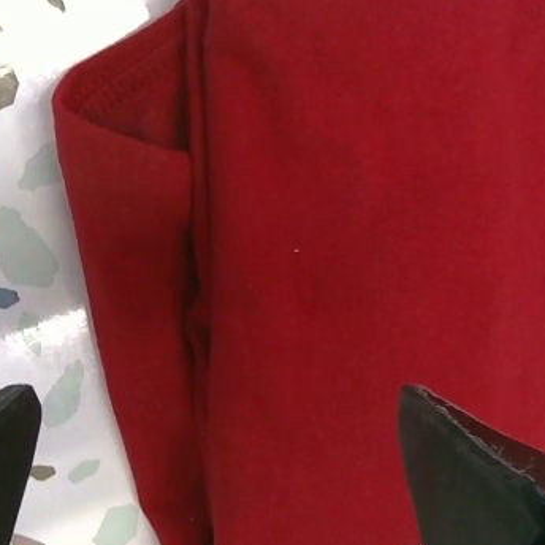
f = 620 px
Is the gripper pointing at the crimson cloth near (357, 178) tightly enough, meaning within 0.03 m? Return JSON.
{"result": false}
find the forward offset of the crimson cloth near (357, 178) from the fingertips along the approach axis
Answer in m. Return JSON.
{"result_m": 0.071}
